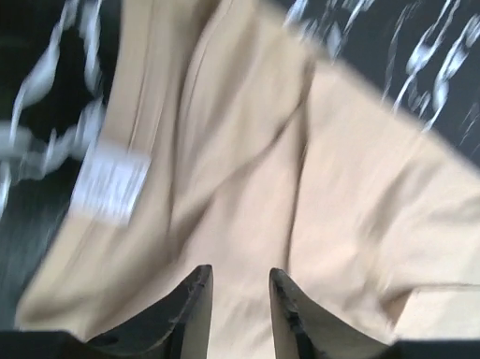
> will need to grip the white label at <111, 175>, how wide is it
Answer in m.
roughly 0.029 m
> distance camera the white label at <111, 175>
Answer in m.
roughly 0.174 m
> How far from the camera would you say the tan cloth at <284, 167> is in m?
roughly 0.234 m
